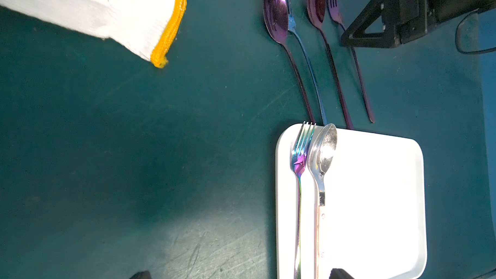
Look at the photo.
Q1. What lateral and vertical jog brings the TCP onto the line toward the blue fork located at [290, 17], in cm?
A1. 6.5cm to the right; 13.8cm up

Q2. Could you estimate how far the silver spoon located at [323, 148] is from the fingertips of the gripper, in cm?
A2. 17.7cm

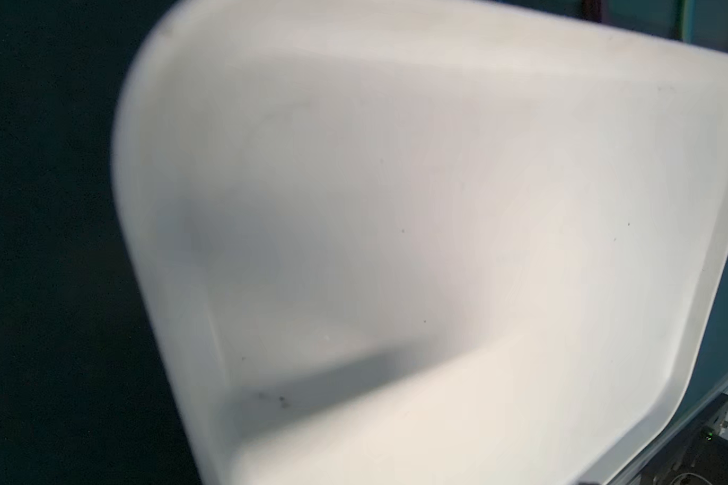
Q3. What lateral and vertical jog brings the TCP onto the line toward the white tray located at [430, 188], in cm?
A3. 0.6cm to the right; 6.4cm up

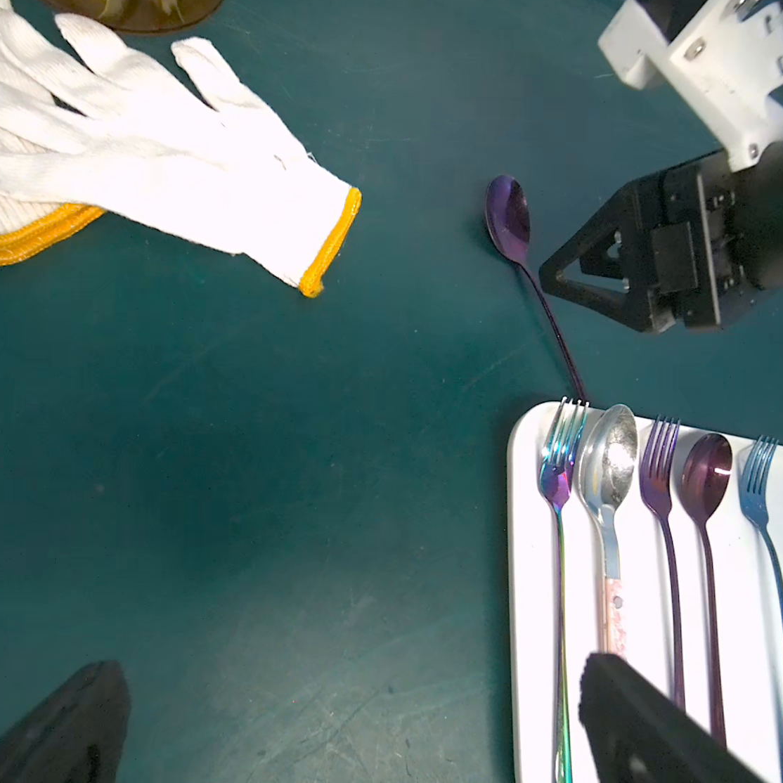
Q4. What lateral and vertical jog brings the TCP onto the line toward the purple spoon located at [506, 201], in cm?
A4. 9.9cm to the right; 4.5cm up

